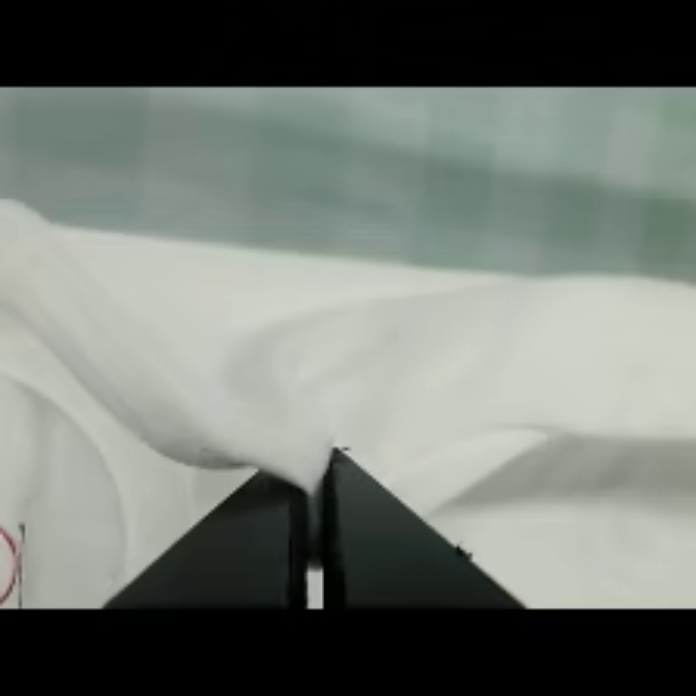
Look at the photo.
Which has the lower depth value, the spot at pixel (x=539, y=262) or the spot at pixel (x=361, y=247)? The spot at pixel (x=361, y=247).
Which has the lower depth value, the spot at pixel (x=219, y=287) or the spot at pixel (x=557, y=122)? The spot at pixel (x=219, y=287).
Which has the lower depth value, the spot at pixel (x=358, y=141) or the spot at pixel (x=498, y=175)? The spot at pixel (x=358, y=141).
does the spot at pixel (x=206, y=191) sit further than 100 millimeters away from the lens Yes.
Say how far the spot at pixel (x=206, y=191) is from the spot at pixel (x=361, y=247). ~66 millimeters.
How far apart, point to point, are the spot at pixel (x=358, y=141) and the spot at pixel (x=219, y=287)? ~77 millimeters.
